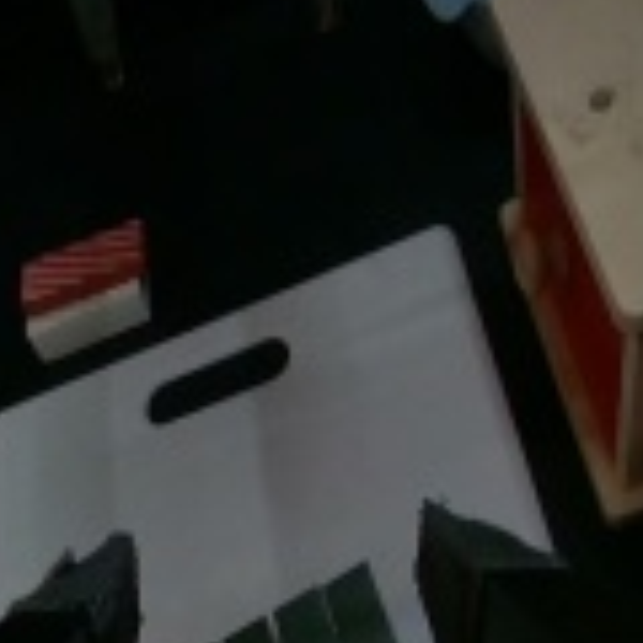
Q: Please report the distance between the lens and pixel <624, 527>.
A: roughly 37.1cm
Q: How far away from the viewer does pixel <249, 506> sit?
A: roughly 42.5cm
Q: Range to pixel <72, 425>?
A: roughly 48.6cm
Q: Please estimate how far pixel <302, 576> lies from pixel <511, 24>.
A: roughly 20.3cm
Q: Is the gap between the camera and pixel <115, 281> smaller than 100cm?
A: yes
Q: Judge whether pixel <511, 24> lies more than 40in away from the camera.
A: no
